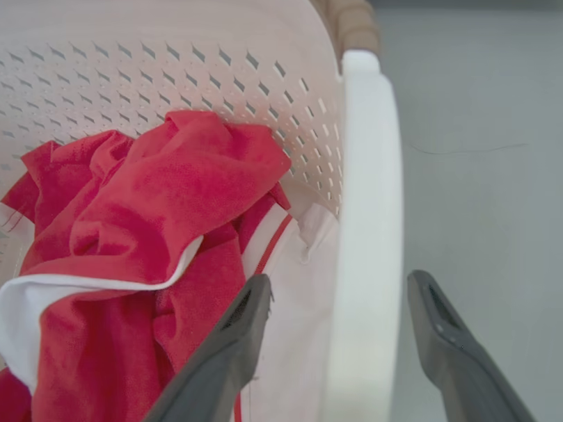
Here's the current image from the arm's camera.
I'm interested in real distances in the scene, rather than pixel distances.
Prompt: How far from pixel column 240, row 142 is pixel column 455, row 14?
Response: Around 7 inches.

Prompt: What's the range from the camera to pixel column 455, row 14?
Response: It's about 9 inches away.

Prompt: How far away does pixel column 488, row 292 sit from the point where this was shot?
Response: It's roughly 7 inches from the lens.

